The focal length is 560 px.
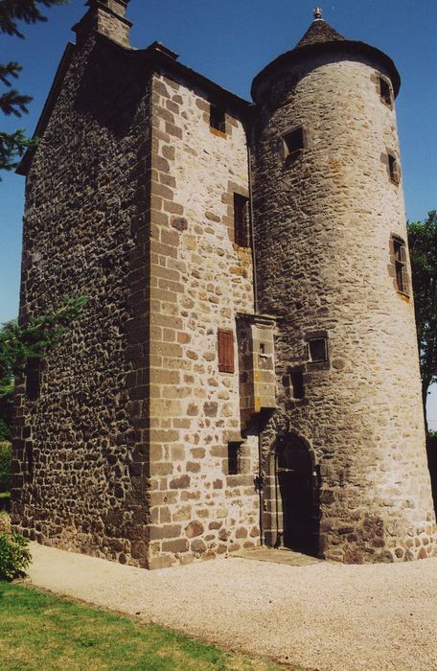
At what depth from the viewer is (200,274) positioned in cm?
1154

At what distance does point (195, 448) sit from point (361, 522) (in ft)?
11.1

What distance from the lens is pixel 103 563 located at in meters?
10.2

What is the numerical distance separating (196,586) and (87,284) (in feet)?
22.4

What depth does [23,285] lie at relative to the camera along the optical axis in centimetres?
1498

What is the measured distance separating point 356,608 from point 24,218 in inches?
505

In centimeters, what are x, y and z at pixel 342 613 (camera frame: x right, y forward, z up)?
(152, 685, -342)

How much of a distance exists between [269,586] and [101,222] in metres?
8.08

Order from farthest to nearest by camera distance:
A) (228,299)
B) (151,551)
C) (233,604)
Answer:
1. (228,299)
2. (151,551)
3. (233,604)

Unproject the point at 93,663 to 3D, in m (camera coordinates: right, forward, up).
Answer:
(-1.17, 5.24, -3.08)

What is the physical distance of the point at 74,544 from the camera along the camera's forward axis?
11.5m

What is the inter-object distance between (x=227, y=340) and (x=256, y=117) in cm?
595

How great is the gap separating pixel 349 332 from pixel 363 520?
11.9 feet

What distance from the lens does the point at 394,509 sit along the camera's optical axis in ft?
34.4

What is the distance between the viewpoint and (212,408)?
11.1 meters

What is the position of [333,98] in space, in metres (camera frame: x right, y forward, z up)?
(2.59, 12.50, 5.31)

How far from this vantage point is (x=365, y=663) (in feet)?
17.1

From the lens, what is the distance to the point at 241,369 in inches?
470

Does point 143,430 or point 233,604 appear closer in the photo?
point 233,604

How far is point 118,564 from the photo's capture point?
394 inches

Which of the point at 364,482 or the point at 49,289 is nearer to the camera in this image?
the point at 364,482

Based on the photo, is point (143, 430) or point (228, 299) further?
point (228, 299)

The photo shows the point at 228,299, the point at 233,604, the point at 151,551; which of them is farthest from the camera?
the point at 228,299
